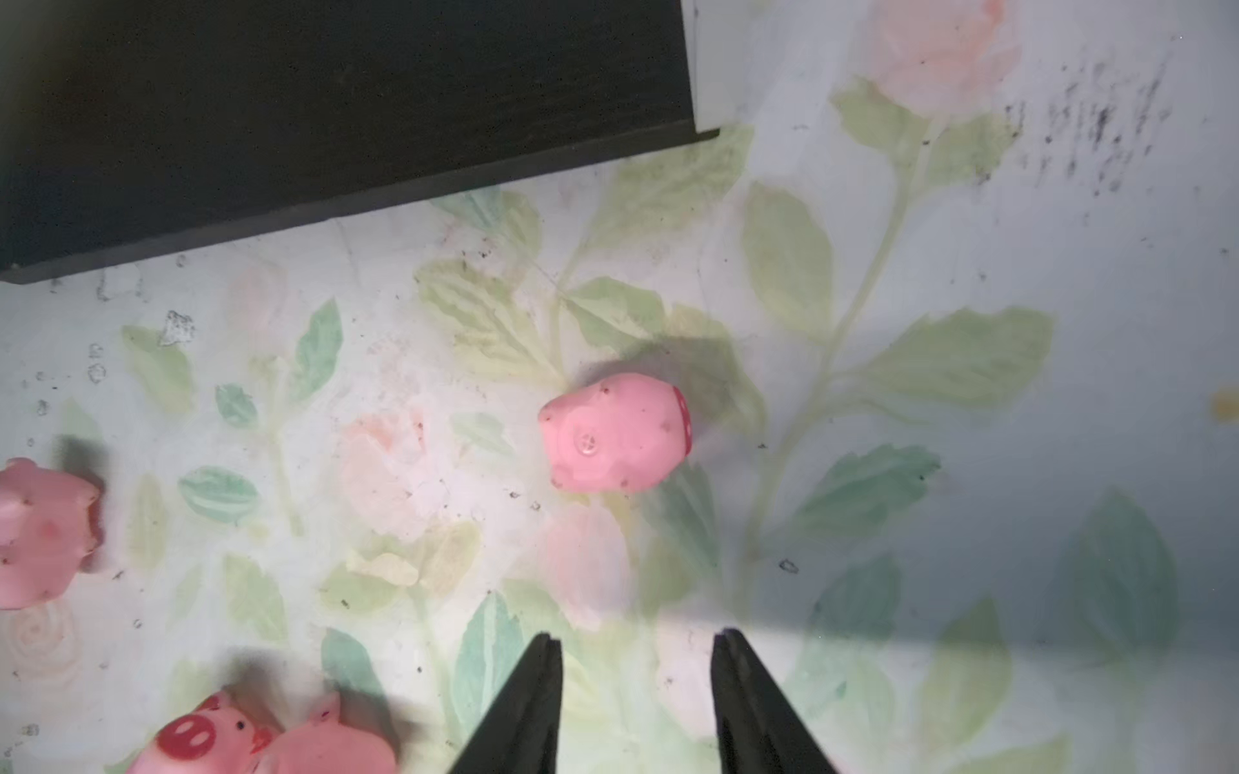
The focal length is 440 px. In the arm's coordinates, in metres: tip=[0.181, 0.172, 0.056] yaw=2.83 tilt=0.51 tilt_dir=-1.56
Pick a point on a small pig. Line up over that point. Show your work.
Small pig: pixel (213, 740)
Spot straight below the gripper: (653, 569)
Error right in the picture ≈ -0.142 m
Error up in the picture ≈ -0.053 m
Picture right, in the arm's axes = (cos(yaw), sin(yaw)) = (cos(2.83), sin(2.83)) = (-0.952, 0.307)
Picture up, in the arm's axes = (-sin(yaw), cos(yaw)) = (-0.307, -0.952)
Move = error right · picture right + error up · picture up = -0.142 · (-0.952, 0.307) + (-0.053) · (-0.307, -0.952) = (0.151, 0.007) m
Goal = tip + move = (0.181, 0.172) + (0.151, 0.007) = (0.332, 0.179) m
Length of the move = √(0.151² + 0.007²) = 0.151 m
Lined up before moving (within 0.02 m)? 0.151 ≥ 0.02, so no
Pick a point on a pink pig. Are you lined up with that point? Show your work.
Pink pig: pixel (617, 428)
Spot straight below the gripper: (653, 569)
Error right in the picture ≈ -0.006 m
Error up in the picture ≈ 0.044 m
Picture right, in the arm's axes = (cos(yaw), sin(yaw)) = (cos(2.83), sin(2.83)) = (-0.952, 0.307)
Picture up, in the arm's axes = (-sin(yaw), cos(yaw)) = (-0.307, -0.952)
Move = error right · picture right + error up · picture up = -0.006 · (-0.952, 0.307) + 0.044 · (-0.307, -0.952) = (-0.008, -0.044) m
Goal = tip + move = (0.181, 0.172) + (-0.008, -0.044) = (0.173, 0.128) m
Length of the move = √((-0.008)² + (-0.044)²) = 0.045 m
Lined up (within 0.02 m)? 0.045 ≥ 0.02, so no
